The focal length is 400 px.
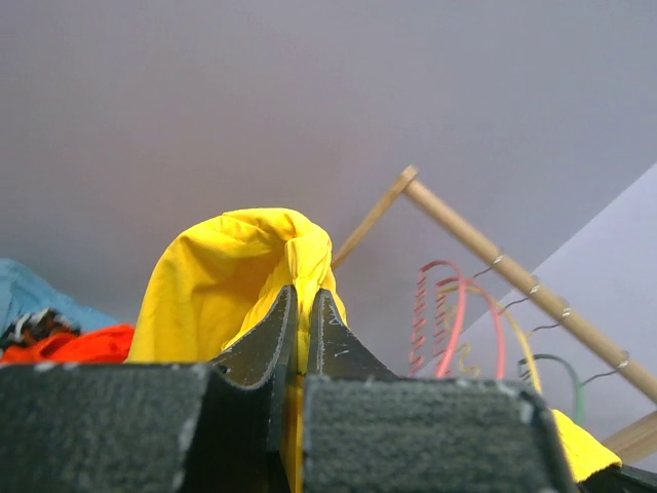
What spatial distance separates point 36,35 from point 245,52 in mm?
243

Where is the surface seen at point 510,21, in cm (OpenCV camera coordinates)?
(26.8, -33.3, 58.0)

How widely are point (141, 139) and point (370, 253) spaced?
0.473 metres

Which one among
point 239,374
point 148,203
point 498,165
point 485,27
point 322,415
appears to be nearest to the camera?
point 322,415

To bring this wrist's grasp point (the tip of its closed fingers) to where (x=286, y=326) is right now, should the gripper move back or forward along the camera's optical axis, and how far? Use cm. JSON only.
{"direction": "back", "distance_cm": 4.6}

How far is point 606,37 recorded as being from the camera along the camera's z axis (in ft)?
2.043

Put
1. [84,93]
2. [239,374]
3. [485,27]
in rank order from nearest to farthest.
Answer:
[239,374] < [84,93] < [485,27]

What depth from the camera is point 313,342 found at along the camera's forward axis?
9.4 centimetres

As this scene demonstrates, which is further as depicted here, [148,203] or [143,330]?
[148,203]

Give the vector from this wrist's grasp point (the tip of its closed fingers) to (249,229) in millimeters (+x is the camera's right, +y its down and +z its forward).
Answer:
(-26, -26, 20)

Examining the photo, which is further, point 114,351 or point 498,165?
point 498,165

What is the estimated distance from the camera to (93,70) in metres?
0.505

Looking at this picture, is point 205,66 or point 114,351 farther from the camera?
point 114,351

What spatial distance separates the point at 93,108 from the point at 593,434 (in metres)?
1.013

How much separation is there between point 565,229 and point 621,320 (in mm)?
237

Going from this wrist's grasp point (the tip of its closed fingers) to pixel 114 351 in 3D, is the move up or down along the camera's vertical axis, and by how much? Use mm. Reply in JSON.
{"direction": "down", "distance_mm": 137}

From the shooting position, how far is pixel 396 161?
27.53 inches

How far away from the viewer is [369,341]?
1.043 metres

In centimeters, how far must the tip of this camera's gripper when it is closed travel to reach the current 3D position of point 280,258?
2.9

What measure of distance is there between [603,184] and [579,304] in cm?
26.0

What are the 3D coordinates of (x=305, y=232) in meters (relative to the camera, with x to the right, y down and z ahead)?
(-0.008, -0.006, 0.153)

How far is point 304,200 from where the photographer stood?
711 millimetres

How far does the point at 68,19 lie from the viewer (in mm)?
467

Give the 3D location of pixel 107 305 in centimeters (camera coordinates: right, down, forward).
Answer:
(-41.7, 10.7, 75.7)

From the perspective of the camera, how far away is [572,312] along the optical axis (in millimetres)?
561

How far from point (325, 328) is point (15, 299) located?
2.270ft

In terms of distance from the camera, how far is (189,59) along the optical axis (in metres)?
0.524
